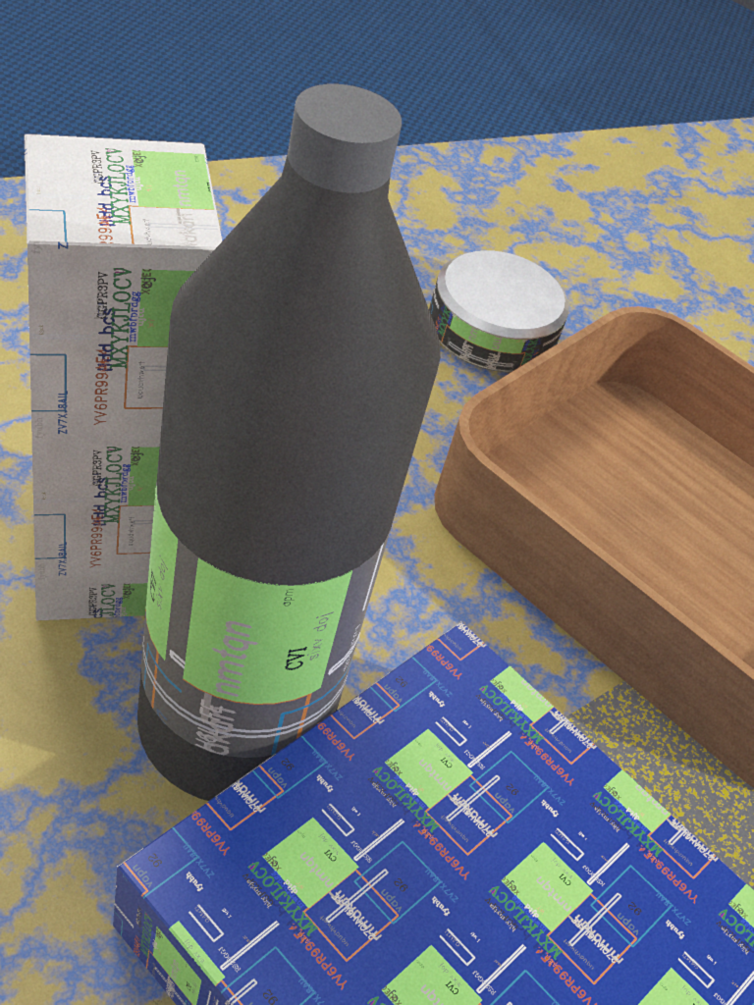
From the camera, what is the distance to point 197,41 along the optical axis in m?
2.31

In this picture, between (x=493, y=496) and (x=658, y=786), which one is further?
(x=493, y=496)

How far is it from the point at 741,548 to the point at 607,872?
0.27 metres

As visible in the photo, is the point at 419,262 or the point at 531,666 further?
the point at 419,262

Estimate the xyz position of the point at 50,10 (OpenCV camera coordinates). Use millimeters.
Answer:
(-605, -912, 2290)

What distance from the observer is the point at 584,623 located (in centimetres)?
62.4

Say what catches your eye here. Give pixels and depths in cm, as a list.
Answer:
- can (497, 309): 75.5 cm

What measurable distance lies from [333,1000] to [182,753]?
12.7cm

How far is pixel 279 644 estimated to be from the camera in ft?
1.48

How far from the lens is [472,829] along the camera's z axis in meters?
0.49

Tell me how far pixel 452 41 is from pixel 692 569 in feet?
6.78

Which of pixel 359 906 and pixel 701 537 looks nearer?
pixel 359 906

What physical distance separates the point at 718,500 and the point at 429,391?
0.37 meters

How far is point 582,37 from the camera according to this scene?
2.63 meters

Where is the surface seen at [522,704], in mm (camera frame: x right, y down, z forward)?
(63, 88, 537)

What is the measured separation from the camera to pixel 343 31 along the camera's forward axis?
2.44 m

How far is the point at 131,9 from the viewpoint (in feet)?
7.70

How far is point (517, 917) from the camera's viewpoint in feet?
1.54
